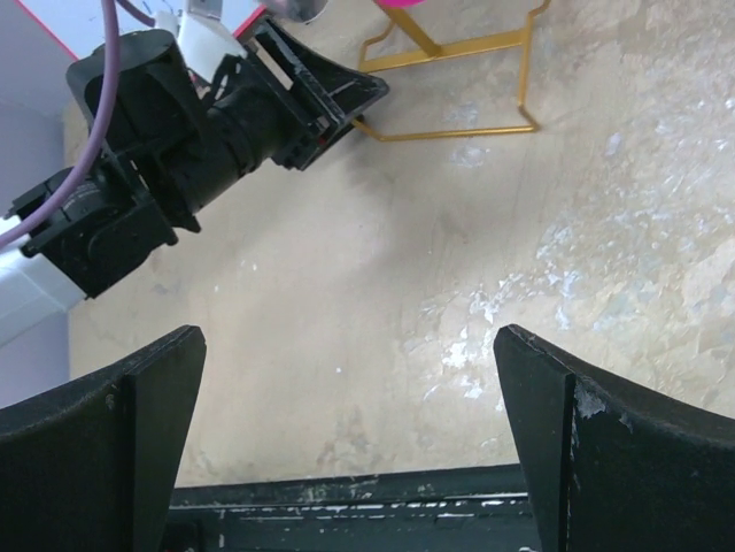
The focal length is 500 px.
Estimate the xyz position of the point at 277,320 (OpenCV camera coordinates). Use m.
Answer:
(-0.097, 0.047, 0.532)

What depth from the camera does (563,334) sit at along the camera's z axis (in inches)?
14.16

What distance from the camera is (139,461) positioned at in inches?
4.06

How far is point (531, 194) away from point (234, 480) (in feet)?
1.413

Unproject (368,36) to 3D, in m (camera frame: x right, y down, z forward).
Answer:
(0.000, -0.237, 0.497)

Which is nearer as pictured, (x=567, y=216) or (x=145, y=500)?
(x=145, y=500)

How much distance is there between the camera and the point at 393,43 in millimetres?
476

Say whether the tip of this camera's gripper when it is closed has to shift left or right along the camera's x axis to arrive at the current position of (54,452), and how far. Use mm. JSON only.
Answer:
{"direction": "left", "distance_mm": 42}

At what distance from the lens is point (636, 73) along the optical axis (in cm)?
34.8

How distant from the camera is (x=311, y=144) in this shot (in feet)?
1.305

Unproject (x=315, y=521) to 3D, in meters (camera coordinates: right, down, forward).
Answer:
(-0.050, 0.235, 0.471)

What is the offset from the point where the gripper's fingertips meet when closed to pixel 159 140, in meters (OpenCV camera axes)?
(-0.127, -0.103, 0.165)

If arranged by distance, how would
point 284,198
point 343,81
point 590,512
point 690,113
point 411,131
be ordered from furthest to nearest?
point 284,198, point 411,131, point 343,81, point 690,113, point 590,512

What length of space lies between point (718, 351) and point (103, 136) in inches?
15.48

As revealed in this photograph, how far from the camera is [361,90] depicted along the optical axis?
1.370ft

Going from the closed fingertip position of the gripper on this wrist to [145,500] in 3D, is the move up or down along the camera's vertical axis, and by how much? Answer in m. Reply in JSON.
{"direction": "down", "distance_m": 0.031}

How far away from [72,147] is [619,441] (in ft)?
3.417

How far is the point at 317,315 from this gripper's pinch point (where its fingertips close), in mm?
354

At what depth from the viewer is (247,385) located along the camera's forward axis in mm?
551

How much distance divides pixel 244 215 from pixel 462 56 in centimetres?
29.6

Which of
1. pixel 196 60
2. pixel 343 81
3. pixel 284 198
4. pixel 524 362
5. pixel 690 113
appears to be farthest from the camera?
pixel 284 198

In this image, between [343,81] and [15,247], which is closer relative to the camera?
[15,247]

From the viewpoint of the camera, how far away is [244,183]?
0.588 metres

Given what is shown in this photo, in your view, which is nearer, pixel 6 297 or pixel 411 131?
pixel 6 297

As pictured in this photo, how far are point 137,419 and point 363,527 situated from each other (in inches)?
15.36

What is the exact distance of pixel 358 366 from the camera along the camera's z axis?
464mm

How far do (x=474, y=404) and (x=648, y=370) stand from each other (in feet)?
0.411
